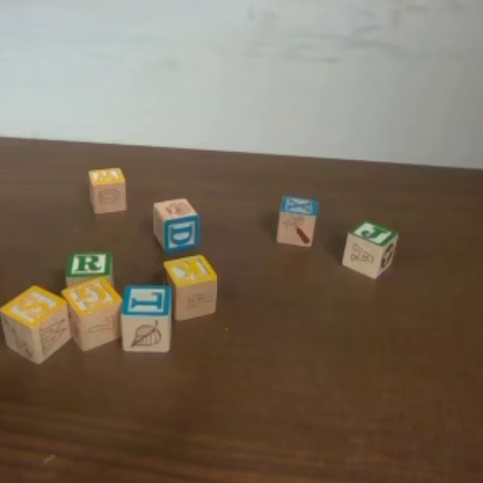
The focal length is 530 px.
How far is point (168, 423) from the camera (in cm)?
29.5
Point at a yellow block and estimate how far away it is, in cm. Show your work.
Location: (35, 305)
Edges: (16, 319), (54, 293)
Apparent size = √((54 - 16)² + (319 - 293)²) = 46 px
Real size ≈ 2.8 cm
Depth = focal length × real size / apparent size = 530 × 2.8 / 46 = 32.3 cm
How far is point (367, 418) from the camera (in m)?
0.302
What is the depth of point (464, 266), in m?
0.441
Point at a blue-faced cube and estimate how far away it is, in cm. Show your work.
Location: (147, 299)
Edges: (146, 286), (146, 351)
Apparent size = 351 - 286 = 65 px
Real size ≈ 4.2 cm
Depth = focal length × real size / apparent size = 530 × 4.2 / 65 = 34.2 cm
